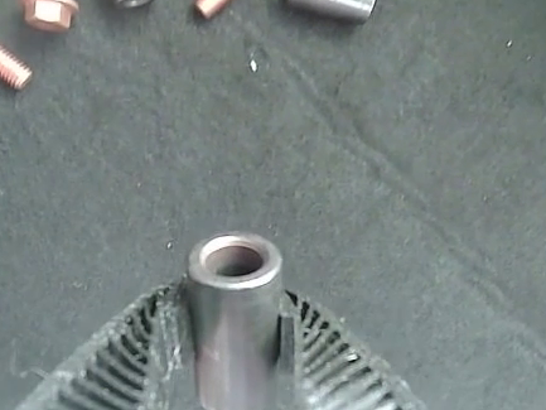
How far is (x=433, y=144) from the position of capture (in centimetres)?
27.1

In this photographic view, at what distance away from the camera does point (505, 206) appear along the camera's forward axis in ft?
0.923

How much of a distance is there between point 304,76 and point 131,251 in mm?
107

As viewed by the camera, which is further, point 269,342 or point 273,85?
point 273,85

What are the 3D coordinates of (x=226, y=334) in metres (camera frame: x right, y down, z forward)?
(-0.009, 0.026, 0.116)

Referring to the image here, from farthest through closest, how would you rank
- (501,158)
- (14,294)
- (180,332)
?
(501,158)
(14,294)
(180,332)

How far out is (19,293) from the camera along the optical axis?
0.228m

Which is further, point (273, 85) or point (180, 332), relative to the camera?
point (273, 85)

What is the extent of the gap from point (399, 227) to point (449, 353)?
6.6 cm

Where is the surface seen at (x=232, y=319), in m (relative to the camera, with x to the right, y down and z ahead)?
(-0.008, 0.023, 0.114)

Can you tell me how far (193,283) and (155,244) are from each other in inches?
5.17

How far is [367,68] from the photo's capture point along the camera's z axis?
26.1 cm

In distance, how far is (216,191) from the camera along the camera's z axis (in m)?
0.246

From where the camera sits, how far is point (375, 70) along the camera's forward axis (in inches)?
10.32

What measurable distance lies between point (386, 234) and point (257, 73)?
9.3 cm

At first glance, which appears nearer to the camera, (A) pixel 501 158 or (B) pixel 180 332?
(B) pixel 180 332

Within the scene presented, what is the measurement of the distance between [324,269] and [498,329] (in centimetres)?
9.4

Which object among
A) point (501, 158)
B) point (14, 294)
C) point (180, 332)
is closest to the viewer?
point (180, 332)

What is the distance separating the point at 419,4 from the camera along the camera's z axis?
266 millimetres

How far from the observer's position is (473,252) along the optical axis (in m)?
0.278

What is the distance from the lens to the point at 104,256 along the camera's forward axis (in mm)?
236

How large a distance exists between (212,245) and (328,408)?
0.043m

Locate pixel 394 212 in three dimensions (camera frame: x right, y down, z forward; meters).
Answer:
(0.056, 0.004, 0.267)
